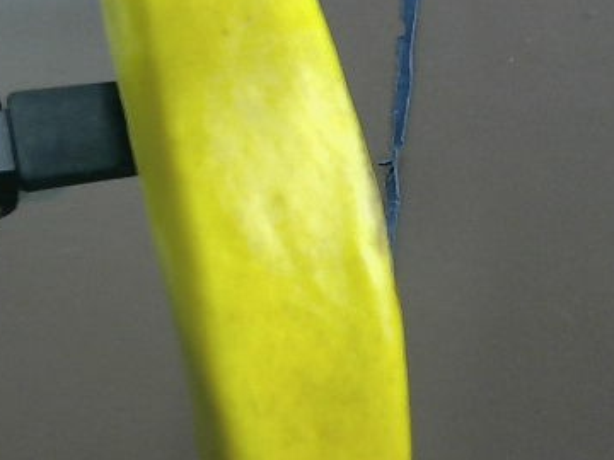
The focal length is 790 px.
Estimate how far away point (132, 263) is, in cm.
43.2
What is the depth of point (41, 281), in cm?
45.7
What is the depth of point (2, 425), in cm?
45.4
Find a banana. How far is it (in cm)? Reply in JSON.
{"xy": [244, 130], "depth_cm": 12.0}
